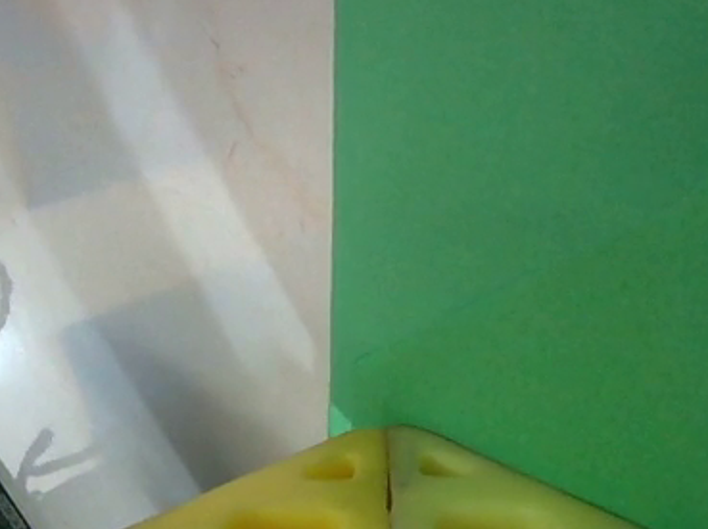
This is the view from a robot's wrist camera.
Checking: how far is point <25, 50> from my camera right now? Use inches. 6.6in
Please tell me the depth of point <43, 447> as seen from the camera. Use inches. 12.6in
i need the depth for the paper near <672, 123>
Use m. 0.054m
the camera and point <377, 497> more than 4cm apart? yep
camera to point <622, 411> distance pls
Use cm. 6.6cm
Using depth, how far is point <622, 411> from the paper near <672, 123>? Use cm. 2.6cm
